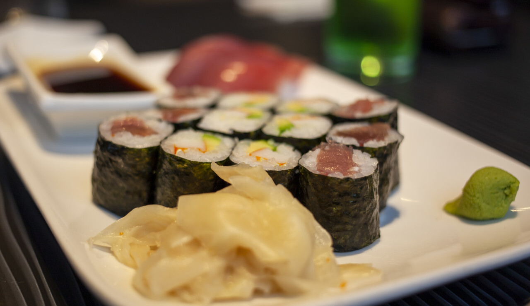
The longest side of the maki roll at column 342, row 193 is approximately 3.9 cm.
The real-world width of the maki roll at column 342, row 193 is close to 2.7 cm.
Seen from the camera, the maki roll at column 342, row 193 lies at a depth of 23.3 cm.
